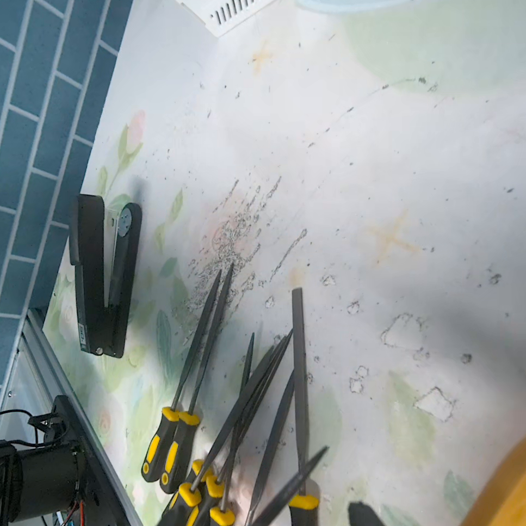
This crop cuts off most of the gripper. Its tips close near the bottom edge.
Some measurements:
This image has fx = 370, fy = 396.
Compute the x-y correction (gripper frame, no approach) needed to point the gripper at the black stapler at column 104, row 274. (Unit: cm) left 15.5, down 4.3
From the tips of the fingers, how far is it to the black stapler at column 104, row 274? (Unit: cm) 32.2
